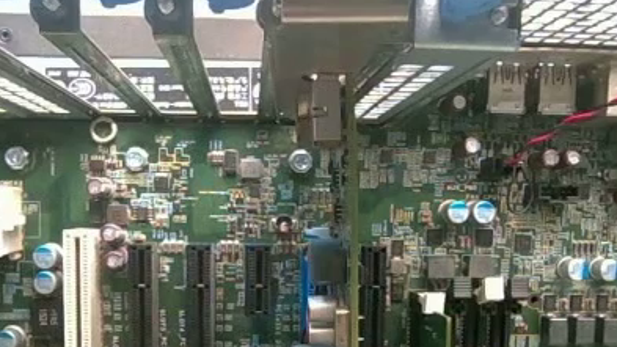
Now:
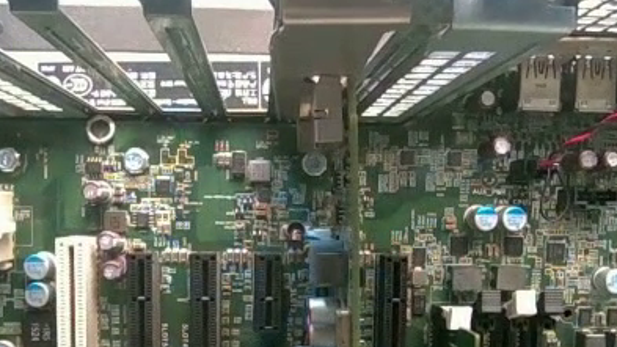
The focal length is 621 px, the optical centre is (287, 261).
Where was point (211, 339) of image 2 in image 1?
[205, 324]
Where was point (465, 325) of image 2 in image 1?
[439, 310]
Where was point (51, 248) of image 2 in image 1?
[58, 240]
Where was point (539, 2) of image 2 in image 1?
[487, 26]
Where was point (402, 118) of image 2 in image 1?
[381, 120]
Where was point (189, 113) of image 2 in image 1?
[185, 115]
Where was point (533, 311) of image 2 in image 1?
[501, 297]
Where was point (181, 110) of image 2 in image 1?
[178, 112]
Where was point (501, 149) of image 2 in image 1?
[472, 149]
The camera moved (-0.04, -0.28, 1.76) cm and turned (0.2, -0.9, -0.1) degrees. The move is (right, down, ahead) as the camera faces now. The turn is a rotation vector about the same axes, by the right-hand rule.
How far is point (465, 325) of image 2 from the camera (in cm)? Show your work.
Same point in image 1: (439, 310)
Lens distortion: small
Corrected for the turn = (439, 310) rotated by (-0.2, 0.9, 0.1) degrees = (449, 313)
Shift in x = 449 - 465 = -16 px
Pixels from centre = 449 - 287 = 162 px
Depth = (focal length * move right - pixels from centre * move ahead) / shift = (621 * (-0.04) - 162 * 1.76) / (-16) = (-24.84 - 285.12) / (-16) = -309.96 / (-16) = 19.4 cm
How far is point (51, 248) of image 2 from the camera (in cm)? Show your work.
Same point in image 1: (58, 240)
Lens distortion: small
Corrected for the turn = (58, 240) rotated by (-0.2, 0.9, 0.1) degrees = (69, 242)
Shift in x = 69 - 51 = 18 px
Pixels from centre = 69 - 287 = -218 px
Depth = (focal length * move right - pixels from centre * move ahead) / shift = (621 * (-0.04) - (-218) * 1.76) / 18 = (-24.84 - (-383.68)) / 18 = 358.84 / 18 = 19.9 cm
